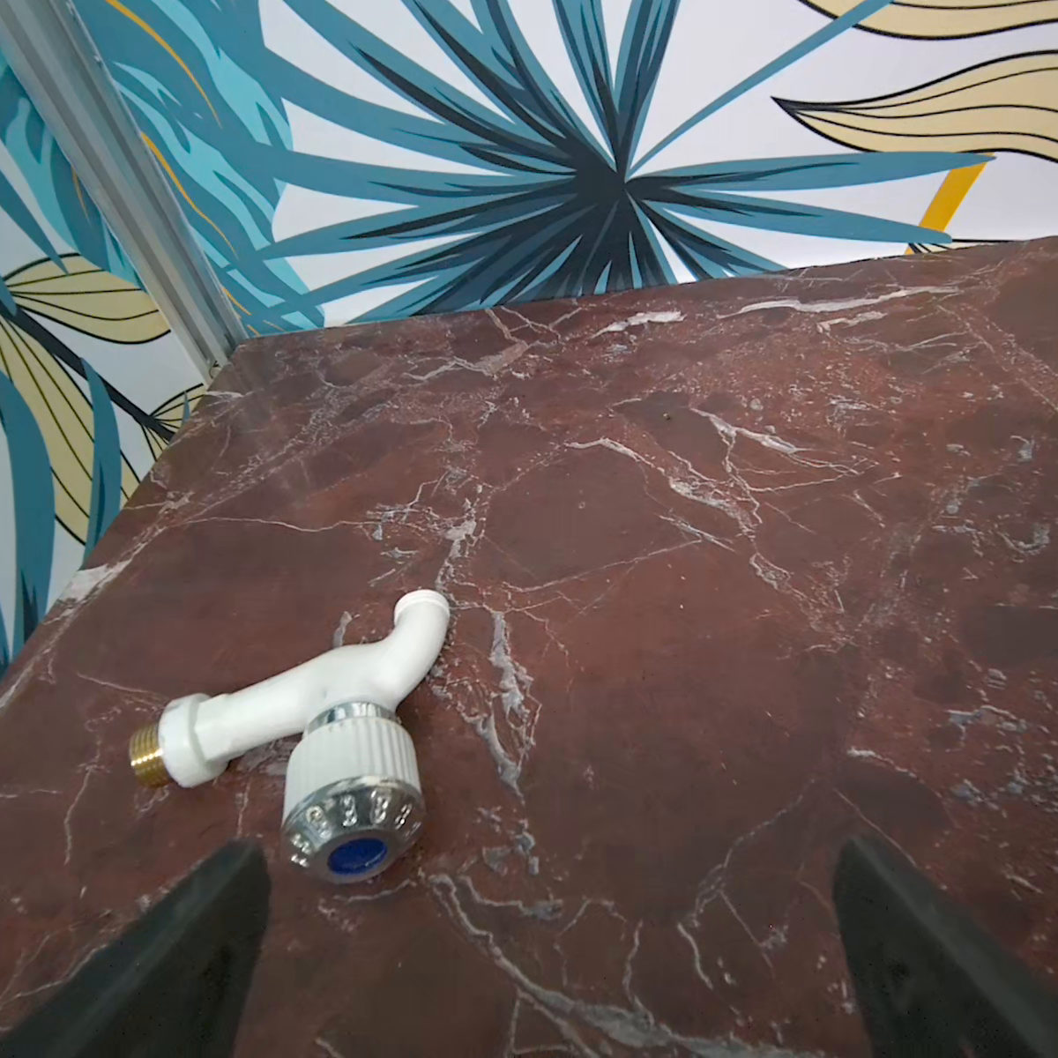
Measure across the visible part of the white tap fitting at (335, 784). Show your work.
Actual size ≈ 6.8 cm
Edges: (284, 671), (376, 873)
Apparent size = √((376 - 284)² + (873 - 671)²) = 222 px
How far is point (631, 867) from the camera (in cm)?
16.9
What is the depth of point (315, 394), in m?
0.361
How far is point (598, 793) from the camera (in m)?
0.184
